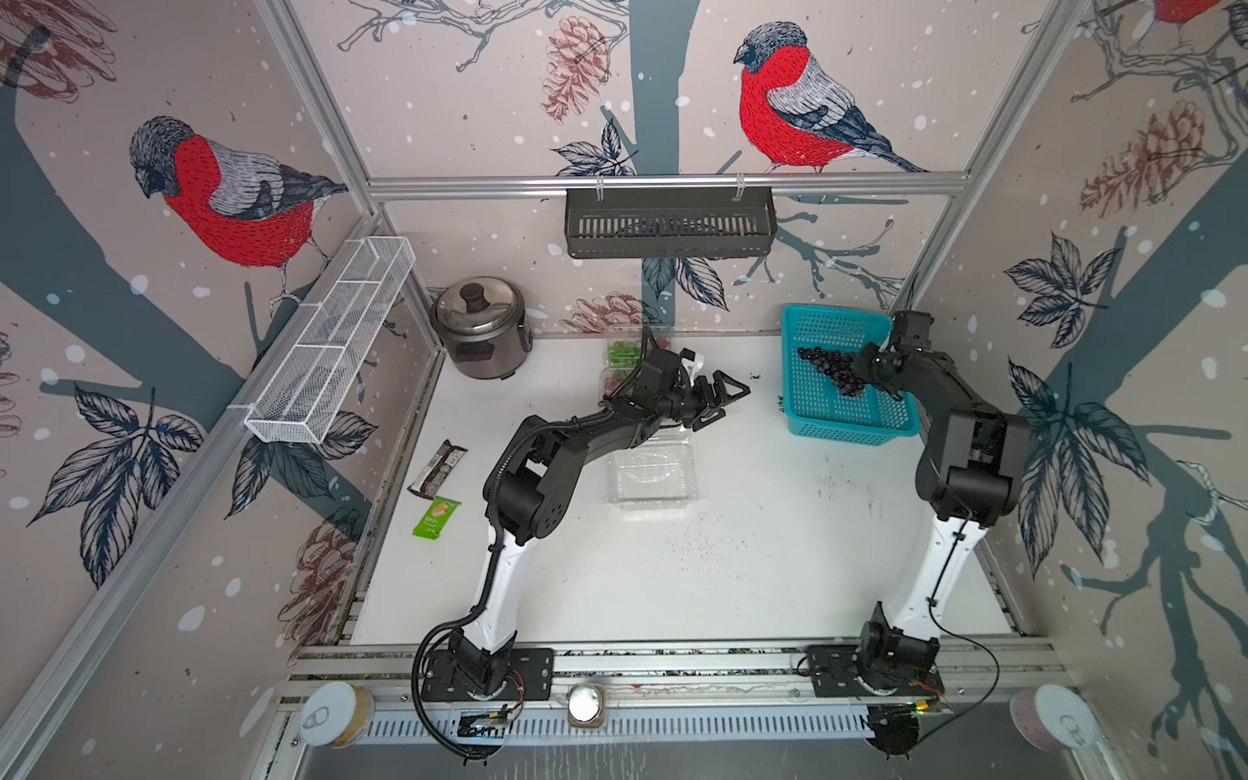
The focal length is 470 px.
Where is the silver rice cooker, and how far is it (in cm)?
(483, 325), 101.4 cm
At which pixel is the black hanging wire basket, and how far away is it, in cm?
(602, 223), 95.7 cm
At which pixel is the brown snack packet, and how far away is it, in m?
(436, 471), 0.972 m
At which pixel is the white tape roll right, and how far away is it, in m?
(1048, 717), 0.663 m
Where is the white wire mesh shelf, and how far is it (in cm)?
(367, 279), 91.2 cm
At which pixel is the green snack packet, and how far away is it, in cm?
(430, 524), 90.6 cm
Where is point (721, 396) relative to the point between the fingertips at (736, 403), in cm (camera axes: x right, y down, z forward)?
-4.6, -1.8, -9.5
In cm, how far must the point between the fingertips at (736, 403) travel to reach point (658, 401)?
20.2
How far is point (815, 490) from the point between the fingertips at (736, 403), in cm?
24.3
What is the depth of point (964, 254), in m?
1.01
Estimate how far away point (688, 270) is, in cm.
114.8
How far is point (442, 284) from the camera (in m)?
1.15
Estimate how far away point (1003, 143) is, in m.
0.87
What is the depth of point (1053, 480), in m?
0.75
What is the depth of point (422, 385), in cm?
121.0
